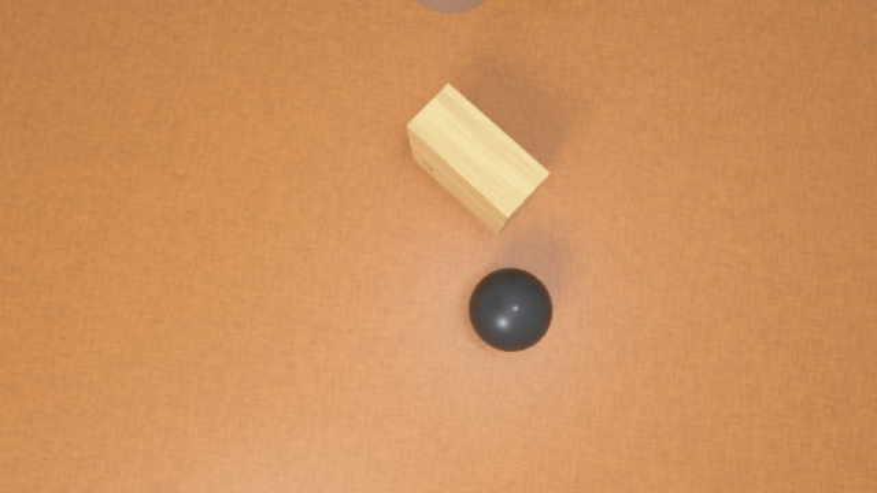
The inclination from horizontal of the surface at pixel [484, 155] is 0 deg.
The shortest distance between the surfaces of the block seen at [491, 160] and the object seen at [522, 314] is 32 mm.
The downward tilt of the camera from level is 82 deg.
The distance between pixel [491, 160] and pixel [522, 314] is 115 mm.
